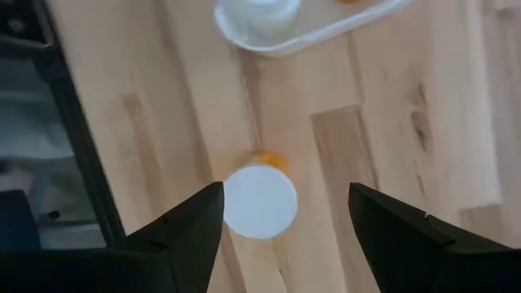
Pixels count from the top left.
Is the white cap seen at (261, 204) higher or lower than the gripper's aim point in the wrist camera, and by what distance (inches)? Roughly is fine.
Jog 1 inch down.
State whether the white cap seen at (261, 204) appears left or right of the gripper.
The white cap seen at (261, 204)? left.
